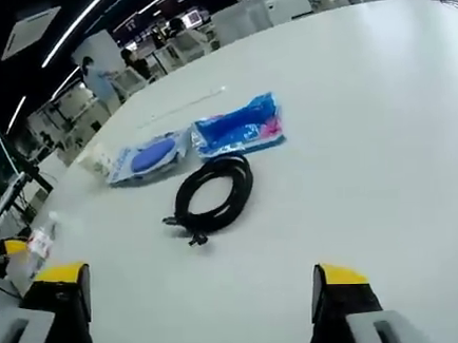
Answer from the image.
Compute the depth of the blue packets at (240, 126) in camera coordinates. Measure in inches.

12

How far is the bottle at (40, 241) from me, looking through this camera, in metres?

0.38

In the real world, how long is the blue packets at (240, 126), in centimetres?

13

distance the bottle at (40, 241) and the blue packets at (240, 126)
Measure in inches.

18

